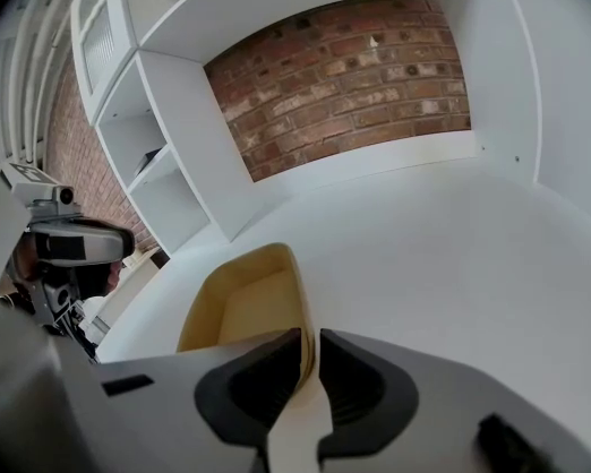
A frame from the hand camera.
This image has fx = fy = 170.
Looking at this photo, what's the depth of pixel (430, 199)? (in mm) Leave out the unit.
245
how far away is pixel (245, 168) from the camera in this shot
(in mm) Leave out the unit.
514
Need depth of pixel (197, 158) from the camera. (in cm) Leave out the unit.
34.6
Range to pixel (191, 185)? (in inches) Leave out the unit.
13.1
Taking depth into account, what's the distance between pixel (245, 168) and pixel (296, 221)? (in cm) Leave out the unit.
28.7
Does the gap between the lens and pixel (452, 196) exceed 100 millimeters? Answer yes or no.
Yes
